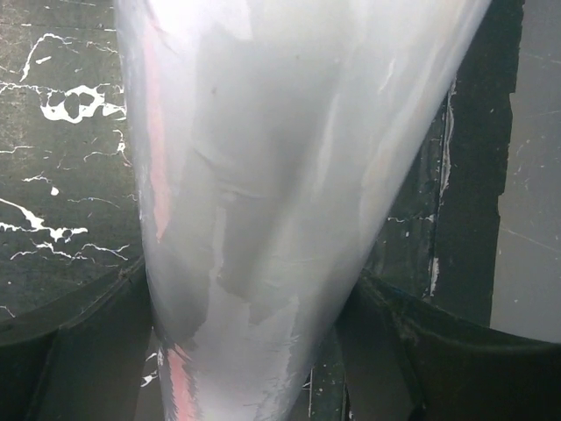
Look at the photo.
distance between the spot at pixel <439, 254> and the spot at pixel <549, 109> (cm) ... 14.7
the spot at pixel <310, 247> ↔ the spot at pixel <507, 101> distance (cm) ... 31.7
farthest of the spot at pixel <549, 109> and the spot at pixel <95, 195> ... spot at pixel <549, 109>
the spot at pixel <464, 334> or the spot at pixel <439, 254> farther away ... spot at pixel <439, 254>
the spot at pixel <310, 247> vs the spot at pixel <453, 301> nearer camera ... spot at pixel <310, 247>
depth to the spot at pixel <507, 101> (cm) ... 31.6
